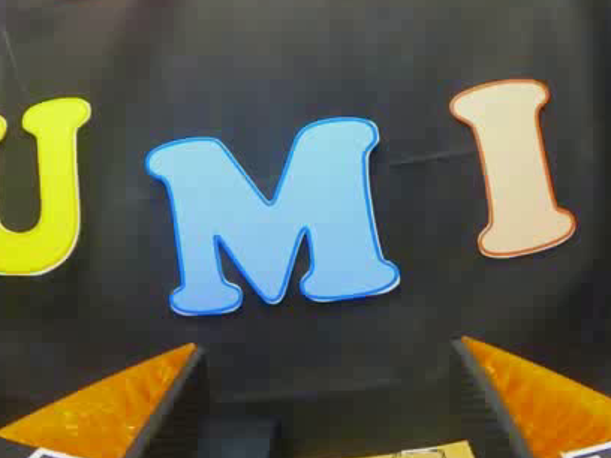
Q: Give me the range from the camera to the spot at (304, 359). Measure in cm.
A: 70.7 centimetres.
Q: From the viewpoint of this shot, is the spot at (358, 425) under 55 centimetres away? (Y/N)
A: N.
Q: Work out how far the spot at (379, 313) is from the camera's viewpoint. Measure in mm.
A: 699 millimetres.
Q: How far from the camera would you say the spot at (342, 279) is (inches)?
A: 27.2 inches.
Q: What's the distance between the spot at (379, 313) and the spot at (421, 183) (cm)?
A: 22.6 centimetres.
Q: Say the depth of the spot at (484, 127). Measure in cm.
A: 67.4 centimetres.
